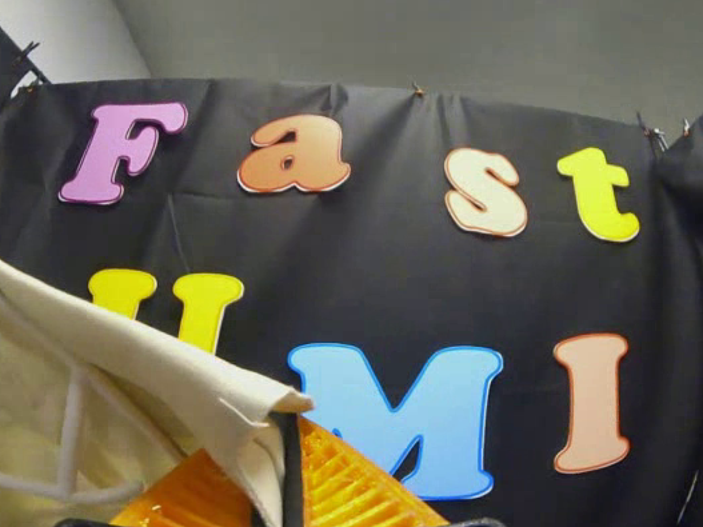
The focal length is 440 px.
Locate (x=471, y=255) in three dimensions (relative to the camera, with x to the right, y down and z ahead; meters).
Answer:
(0.218, -0.014, 0.748)

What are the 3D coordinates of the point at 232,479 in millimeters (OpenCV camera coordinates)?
(-29, 66, 97)

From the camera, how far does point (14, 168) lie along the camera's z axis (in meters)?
0.760

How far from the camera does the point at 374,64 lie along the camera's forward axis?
2.219m

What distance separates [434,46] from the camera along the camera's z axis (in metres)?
2.046

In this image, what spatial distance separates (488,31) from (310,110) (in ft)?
5.406

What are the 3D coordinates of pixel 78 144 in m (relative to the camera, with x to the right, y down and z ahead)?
(-0.636, -0.313, 0.815)

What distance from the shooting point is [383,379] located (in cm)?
62.7

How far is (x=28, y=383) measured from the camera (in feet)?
0.454

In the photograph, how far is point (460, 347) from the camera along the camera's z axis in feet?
2.166

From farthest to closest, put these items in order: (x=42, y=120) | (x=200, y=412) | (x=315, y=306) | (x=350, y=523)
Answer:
(x=42, y=120)
(x=315, y=306)
(x=200, y=412)
(x=350, y=523)

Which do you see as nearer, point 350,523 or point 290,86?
point 350,523

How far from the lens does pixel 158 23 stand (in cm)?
197.6

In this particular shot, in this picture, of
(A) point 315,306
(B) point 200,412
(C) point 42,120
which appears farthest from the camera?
(C) point 42,120

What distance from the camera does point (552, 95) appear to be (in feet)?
7.238

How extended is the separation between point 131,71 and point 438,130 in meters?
2.219

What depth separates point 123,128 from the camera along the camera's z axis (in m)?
0.851

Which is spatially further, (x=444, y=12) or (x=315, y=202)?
(x=444, y=12)

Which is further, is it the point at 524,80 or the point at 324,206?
the point at 524,80

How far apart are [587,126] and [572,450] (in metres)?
0.846

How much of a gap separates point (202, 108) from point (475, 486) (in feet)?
3.373

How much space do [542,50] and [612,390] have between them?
7.019ft

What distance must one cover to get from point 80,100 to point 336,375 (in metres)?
1.008
